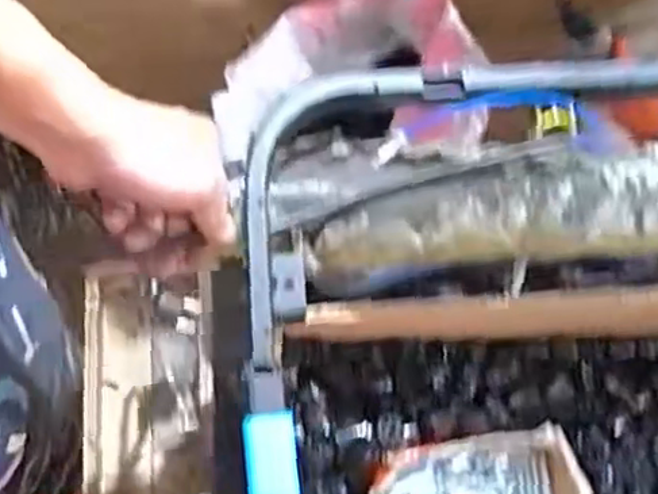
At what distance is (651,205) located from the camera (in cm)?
57.1

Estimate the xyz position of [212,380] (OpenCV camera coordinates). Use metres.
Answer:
(-0.118, 0.135, 0.834)

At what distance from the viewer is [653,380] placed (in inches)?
26.57

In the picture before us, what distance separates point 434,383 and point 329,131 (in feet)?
0.680

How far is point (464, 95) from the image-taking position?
551 millimetres

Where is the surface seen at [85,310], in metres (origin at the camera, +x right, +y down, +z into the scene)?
(-0.245, 0.064, 0.825)

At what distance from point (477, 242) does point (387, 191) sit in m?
0.072

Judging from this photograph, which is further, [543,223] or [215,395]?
[215,395]

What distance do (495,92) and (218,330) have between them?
0.400 metres

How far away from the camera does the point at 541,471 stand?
61.5 centimetres

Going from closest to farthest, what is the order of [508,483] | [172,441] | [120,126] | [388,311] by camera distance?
[120,126]
[388,311]
[508,483]
[172,441]

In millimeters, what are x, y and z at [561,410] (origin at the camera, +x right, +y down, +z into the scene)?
(174, 124, 646)

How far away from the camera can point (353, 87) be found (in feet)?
1.764

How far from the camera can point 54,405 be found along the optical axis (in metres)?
0.685

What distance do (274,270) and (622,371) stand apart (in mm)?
316

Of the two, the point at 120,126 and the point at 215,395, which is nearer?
the point at 120,126

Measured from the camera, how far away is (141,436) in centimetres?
81.8

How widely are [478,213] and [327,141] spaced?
109 millimetres

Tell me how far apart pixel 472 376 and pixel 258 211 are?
0.230 metres

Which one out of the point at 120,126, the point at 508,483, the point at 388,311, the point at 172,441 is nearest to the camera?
the point at 120,126

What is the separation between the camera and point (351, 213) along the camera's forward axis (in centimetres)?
55.1

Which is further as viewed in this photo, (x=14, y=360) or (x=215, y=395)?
(x=215, y=395)

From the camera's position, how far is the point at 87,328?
32.47 inches
